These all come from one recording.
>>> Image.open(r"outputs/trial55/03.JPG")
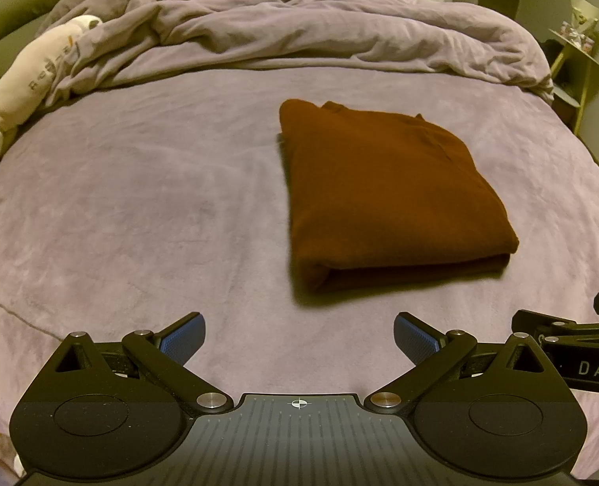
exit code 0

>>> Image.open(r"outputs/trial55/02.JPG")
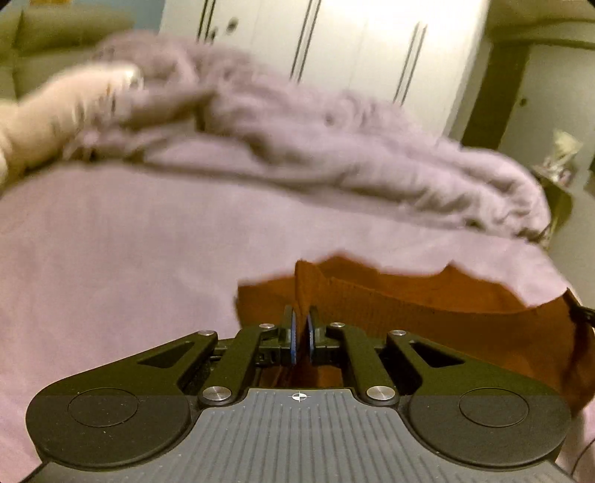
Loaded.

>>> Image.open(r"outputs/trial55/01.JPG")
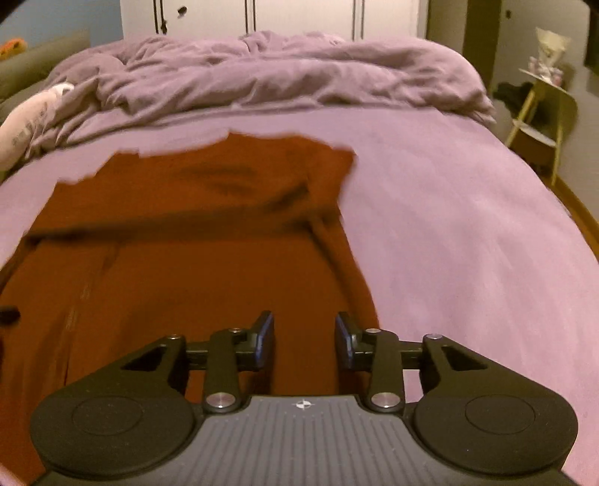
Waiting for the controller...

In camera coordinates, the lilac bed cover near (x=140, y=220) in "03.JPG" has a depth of 300 millimetres.
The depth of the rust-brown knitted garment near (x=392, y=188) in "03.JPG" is 246 millimetres.
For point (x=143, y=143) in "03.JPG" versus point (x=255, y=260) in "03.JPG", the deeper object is point (x=143, y=143) in "03.JPG".
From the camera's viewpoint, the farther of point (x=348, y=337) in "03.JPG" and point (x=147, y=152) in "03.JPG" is point (x=147, y=152) in "03.JPG".
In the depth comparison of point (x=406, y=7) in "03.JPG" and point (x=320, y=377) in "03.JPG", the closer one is point (x=320, y=377) in "03.JPG".
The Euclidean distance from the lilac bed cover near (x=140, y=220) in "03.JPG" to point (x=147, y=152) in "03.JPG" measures 132 millimetres.
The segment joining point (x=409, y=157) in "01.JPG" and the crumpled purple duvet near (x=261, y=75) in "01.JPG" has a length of 387 millimetres.
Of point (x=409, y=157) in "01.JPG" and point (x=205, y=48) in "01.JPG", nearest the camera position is point (x=409, y=157) in "01.JPG".
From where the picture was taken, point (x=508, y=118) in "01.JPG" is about 1551 millimetres away.
